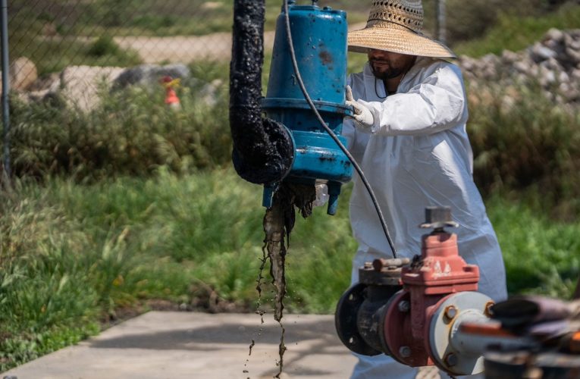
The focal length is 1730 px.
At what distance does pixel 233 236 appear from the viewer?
34.1ft

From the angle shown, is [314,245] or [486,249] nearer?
[486,249]

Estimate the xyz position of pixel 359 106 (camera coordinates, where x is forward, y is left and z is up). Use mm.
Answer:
(4817, -194, 231)

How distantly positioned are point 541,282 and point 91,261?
2.45 metres

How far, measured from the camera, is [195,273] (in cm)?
975

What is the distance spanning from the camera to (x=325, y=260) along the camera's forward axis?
32.3 feet

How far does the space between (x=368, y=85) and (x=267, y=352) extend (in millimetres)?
2216

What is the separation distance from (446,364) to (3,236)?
5530 millimetres

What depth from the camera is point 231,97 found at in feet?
13.7

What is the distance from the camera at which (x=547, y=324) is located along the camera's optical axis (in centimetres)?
310

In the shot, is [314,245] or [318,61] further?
[314,245]

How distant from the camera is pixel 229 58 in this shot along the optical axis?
17.7m

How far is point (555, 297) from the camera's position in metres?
8.94

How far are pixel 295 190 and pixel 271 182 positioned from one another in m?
0.41

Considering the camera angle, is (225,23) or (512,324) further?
(225,23)

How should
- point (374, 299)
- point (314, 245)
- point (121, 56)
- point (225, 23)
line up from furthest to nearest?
point (225, 23) → point (121, 56) → point (314, 245) → point (374, 299)

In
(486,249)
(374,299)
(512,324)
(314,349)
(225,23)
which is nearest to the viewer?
(512,324)

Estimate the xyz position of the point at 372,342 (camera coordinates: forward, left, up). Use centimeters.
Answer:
(419, -20, -37)

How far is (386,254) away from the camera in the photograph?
249 inches

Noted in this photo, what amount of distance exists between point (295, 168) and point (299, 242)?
6.06m

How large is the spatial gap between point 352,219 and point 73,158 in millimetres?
5527

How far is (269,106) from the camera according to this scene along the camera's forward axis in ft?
15.1

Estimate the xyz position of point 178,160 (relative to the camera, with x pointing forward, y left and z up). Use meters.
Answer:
(12.04, 0.78, 0.20)
